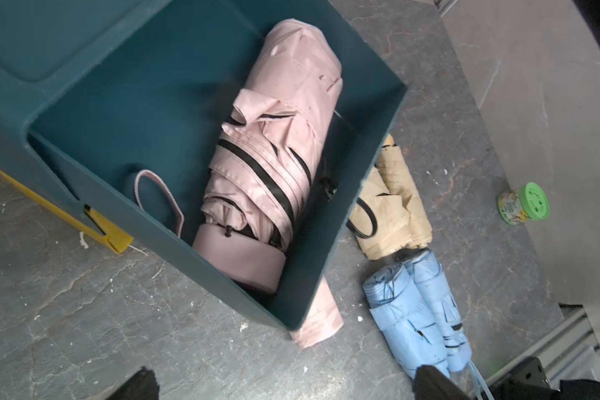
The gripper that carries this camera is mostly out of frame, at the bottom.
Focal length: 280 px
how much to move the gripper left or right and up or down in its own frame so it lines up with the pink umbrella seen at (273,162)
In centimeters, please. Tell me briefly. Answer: It's 0.7cm left and 4.7cm up.
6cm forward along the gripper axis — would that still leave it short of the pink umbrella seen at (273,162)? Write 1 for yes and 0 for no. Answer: 1
